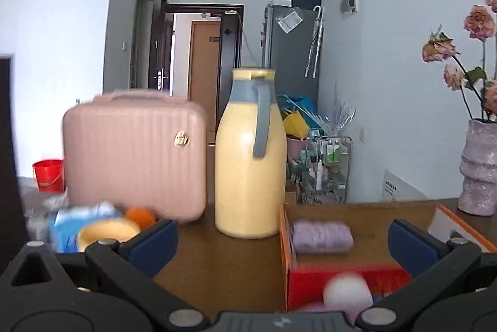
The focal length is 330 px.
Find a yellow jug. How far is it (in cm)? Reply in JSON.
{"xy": [250, 142], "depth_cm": 57.3}
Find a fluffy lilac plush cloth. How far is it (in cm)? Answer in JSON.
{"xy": [311, 236], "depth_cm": 54.5}
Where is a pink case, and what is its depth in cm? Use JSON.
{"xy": [132, 146], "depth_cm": 57.8}
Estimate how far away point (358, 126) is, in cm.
224.1
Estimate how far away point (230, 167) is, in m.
0.592
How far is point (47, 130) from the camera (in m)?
2.421
